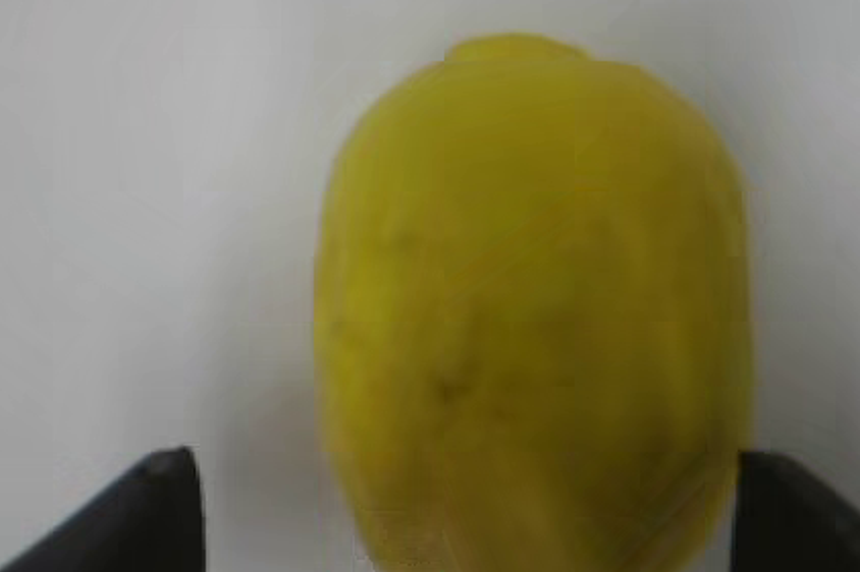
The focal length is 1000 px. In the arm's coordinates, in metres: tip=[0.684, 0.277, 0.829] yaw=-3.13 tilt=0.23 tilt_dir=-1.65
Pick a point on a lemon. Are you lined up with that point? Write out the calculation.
Lemon: at (530, 349)
Where the gripper would land: (468, 531)
Error right in the picture ≈ 0.005 m
Error up in the picture ≈ 0.026 m
Picture right, in the arm's axes = (cos(yaw), sin(yaw)) = (cos(-3.13), sin(-3.13)) = (-1.000, -0.012)
Picture up, in the arm's axes = (-sin(yaw), cos(yaw)) = (0.012, -1.000)
Move = error right · picture right + error up · picture up = 0.005 · (-1.000, -0.012) + 0.026 · (0.012, -1.000) = (-0.005, -0.026) m
New position = tip + move = (0.684, 0.277) + (-0.005, -0.026) = (0.679, 0.251) m
Length of the move = √((-0.005)² + (-0.026)²) = 0.026 m
Lined up (within 0.02 m)? 0.026 ≥ 0.02, so no
